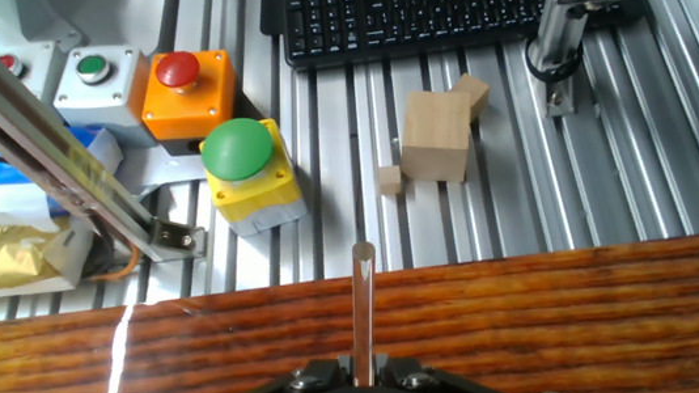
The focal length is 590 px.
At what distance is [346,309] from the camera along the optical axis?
498mm

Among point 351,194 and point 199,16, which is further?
point 199,16

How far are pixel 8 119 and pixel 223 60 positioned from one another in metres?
0.247

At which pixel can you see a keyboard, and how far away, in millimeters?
(395, 9), 625 millimeters

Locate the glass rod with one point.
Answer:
(363, 298)

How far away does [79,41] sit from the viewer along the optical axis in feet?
2.195

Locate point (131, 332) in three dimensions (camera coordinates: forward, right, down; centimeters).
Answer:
(51.4, -18.6, 11.6)

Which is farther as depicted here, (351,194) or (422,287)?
(351,194)

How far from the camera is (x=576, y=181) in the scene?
53.1 centimetres

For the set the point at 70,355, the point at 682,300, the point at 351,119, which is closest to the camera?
the point at 682,300

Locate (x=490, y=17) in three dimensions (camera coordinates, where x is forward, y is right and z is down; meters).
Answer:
(0.600, 0.143, -0.182)

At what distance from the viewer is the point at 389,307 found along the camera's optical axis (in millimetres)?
494

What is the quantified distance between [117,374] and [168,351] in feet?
0.144

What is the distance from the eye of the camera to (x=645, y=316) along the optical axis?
1.520 ft

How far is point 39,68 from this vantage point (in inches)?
22.18

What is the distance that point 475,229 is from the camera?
0.520 metres

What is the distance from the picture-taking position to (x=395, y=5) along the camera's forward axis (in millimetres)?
627

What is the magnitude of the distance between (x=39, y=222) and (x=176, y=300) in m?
0.127

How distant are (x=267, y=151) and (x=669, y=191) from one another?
0.351m
